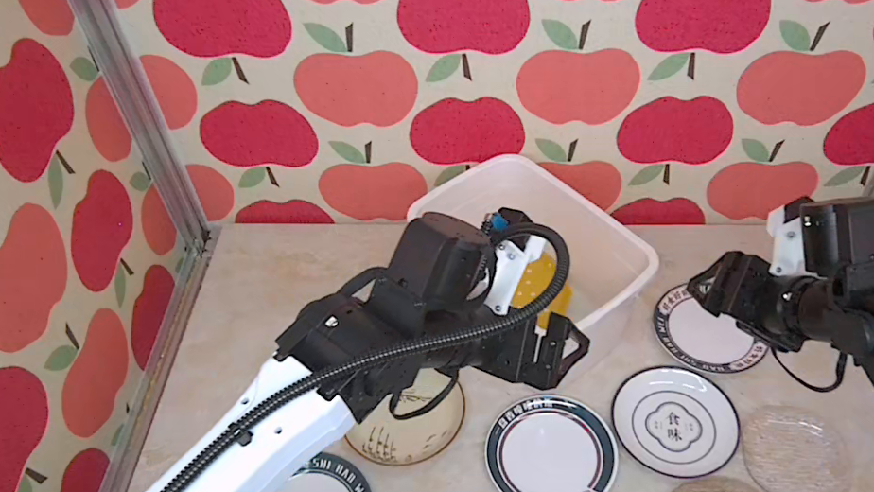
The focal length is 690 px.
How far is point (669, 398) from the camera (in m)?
1.017
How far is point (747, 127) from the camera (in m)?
1.119
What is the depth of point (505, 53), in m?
1.024
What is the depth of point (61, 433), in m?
0.909
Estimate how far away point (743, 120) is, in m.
1.108
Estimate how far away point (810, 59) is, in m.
1.024
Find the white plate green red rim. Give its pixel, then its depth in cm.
(550, 455), 95.5 cm
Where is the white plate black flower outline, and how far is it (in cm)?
(679, 422), 98.7 cm
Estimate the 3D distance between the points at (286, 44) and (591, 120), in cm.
47.6
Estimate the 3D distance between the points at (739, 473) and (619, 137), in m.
0.552
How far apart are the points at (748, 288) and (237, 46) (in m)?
0.788
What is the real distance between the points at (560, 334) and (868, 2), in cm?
73.5
